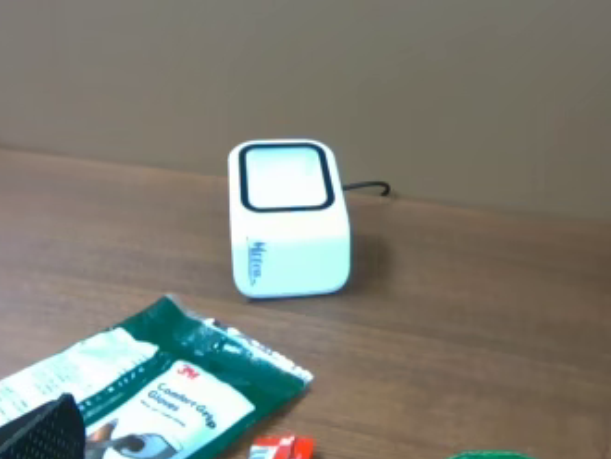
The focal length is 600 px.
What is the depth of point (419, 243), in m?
0.56
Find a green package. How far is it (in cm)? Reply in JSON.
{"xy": [171, 380], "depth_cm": 35.6}
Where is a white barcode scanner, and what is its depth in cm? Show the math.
Pixel: (291, 228)
Opposite edges: (229, 221), (346, 215)
Apparent size = sqrt((346 - 229)**2 + (221 - 215)**2) = 117 px
Real size ~ 8.7 cm
Distance = focal length * real size / apparent size = 600 * 8.7 / 117 = 44.6 cm
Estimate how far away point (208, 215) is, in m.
0.58
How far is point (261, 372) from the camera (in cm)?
37.8
